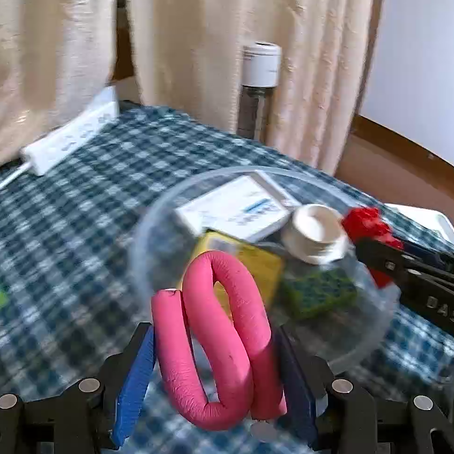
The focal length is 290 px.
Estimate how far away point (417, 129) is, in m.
1.77
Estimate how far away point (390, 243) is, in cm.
18.6
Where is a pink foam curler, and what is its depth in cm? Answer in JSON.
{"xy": [240, 354], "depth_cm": 10.1}
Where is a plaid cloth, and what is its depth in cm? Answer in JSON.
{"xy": [55, 235], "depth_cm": 27.2}
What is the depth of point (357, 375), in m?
0.18
